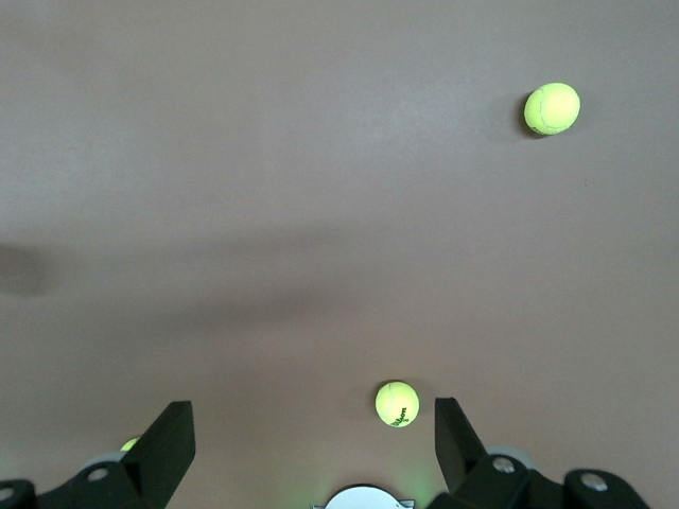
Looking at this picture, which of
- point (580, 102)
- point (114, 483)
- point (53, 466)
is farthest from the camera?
point (53, 466)

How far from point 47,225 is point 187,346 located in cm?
28.9

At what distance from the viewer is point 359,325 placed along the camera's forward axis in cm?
65.9

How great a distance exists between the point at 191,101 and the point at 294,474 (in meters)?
0.640

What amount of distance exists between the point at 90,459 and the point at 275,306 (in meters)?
0.452

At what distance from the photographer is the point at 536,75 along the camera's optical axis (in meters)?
0.569

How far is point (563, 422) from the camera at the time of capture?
0.685 metres

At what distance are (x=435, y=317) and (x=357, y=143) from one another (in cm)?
29.6

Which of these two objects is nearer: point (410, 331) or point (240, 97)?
point (240, 97)

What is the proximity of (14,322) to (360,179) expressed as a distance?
0.617 metres

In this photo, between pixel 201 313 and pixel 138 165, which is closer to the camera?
pixel 138 165

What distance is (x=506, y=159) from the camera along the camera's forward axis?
59.6 cm

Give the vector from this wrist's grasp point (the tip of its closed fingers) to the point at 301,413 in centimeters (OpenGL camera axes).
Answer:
(-5.8, -20.7, -53.3)

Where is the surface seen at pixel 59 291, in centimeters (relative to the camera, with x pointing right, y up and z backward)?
(-45.9, -5.7, -66.2)

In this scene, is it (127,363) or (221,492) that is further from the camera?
(221,492)

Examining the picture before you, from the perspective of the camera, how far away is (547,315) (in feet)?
2.118

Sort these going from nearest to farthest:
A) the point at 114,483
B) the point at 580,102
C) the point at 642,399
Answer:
the point at 114,483 < the point at 580,102 < the point at 642,399

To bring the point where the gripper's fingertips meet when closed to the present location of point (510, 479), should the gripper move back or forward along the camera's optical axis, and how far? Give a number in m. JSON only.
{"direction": "back", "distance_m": 0.065}

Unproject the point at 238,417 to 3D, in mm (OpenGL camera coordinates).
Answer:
(-178, -277, -702)

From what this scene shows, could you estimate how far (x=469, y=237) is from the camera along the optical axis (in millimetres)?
623

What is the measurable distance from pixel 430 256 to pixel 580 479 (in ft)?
1.778

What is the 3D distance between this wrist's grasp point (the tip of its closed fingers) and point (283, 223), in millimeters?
483

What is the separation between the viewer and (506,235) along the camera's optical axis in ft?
2.035

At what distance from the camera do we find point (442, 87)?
1.894 feet

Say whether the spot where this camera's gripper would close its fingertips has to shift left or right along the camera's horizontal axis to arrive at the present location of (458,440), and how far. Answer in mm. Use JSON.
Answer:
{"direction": "right", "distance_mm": 45}

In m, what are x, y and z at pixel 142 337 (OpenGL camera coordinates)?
(-0.330, -0.135, -0.676)

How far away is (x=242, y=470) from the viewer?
725 millimetres
